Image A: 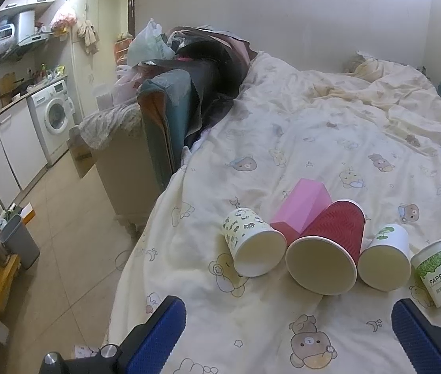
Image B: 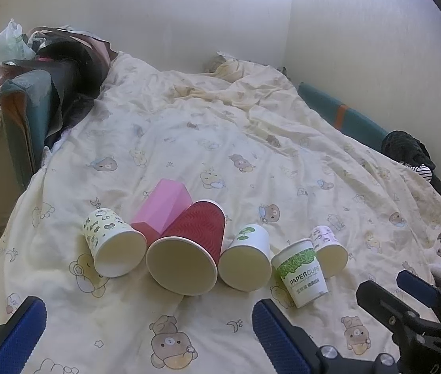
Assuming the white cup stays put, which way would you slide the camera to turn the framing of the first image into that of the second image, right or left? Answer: right
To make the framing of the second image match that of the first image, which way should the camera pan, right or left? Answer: left
